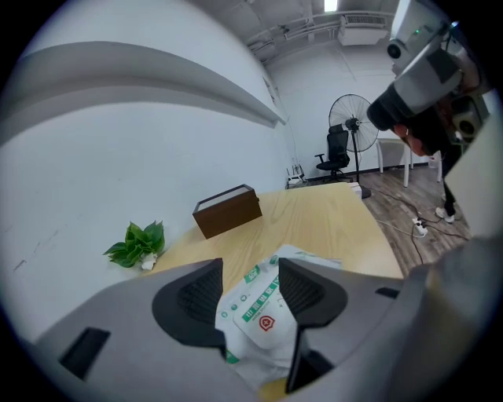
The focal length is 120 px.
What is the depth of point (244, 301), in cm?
11.4
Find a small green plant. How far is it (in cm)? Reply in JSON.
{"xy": [145, 242], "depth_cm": 28.5}
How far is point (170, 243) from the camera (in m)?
0.39
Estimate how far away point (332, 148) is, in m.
2.01
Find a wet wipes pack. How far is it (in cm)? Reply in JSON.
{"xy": [255, 308], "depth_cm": 10.5}
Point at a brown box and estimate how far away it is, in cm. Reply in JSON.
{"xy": [234, 207], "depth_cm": 36.5}
